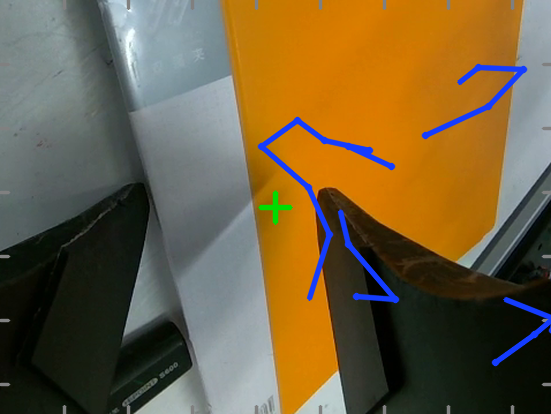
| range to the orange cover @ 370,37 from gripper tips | 8.9 cm |
